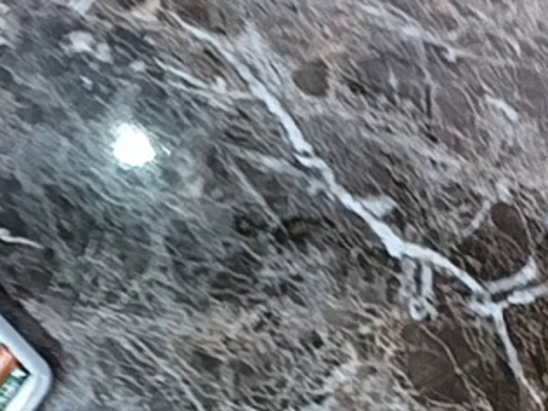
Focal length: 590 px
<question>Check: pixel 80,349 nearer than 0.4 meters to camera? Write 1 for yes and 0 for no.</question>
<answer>1</answer>
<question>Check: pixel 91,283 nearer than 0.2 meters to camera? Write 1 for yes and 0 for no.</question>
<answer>0</answer>
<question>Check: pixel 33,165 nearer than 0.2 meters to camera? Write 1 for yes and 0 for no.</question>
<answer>0</answer>
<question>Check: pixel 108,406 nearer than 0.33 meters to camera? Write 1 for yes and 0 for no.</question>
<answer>1</answer>
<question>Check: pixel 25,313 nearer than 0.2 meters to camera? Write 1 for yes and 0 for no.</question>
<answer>0</answer>
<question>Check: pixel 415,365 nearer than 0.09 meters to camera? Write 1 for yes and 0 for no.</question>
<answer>0</answer>
